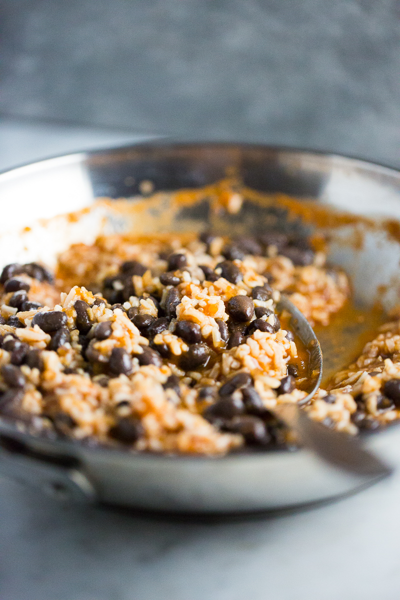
Which sits closer to the camera, the point at (375,456) or the point at (348,514), in this frame?
Should be the point at (375,456).
Depth-wise, which is further back, the point at (198,355) or the metal spoon near (314,430)?
The more distant is the point at (198,355).
Compute the depth of the black bean near (249,429) in camera coordinates.
0.325 metres from the camera.
Looking at this photo, what's the depth of the point at (347,457)?
I'd say 0.306 metres.
what's the real distance the metal spoon near (314,430) to the point at (347,457)
roughly 0.021 metres
